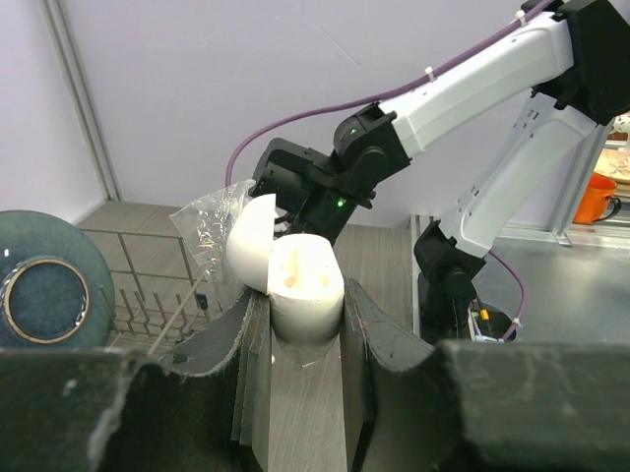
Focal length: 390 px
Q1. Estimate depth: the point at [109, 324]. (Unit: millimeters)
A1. 498 mm

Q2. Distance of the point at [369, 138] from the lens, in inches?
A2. 15 in

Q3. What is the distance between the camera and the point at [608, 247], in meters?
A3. 0.74 m

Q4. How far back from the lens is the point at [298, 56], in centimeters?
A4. 71 cm

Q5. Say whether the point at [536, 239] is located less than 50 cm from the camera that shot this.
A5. no

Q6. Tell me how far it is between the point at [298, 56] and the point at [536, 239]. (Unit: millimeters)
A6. 584 mm

